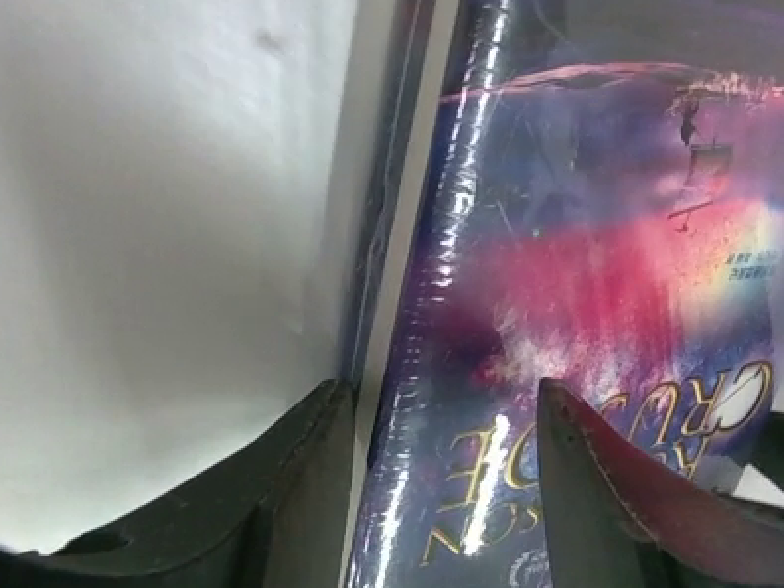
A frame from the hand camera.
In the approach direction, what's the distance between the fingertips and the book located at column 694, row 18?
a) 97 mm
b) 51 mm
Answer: b) 51 mm
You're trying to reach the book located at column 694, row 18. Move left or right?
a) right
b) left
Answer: a) right
